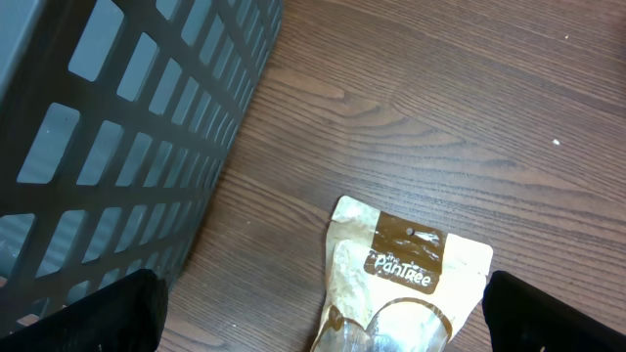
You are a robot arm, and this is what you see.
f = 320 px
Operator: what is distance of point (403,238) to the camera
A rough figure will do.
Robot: Around 31cm.
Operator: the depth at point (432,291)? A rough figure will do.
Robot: Around 30cm.
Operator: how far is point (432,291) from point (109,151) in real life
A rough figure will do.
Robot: Around 29cm.
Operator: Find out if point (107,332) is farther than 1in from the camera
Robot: Yep.
